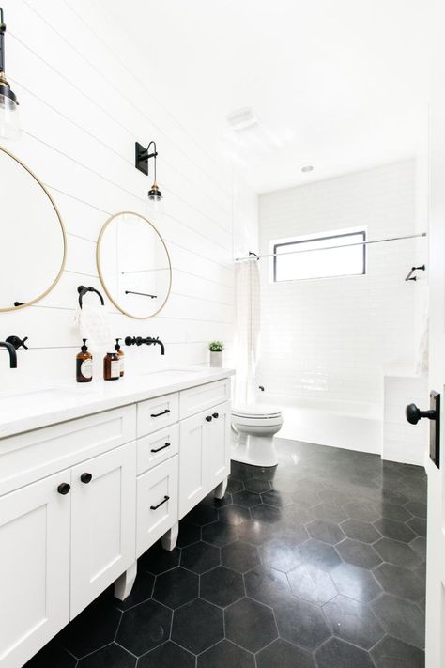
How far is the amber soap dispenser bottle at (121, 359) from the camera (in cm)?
170.8
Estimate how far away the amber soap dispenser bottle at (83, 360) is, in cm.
151.3
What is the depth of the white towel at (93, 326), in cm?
154.1
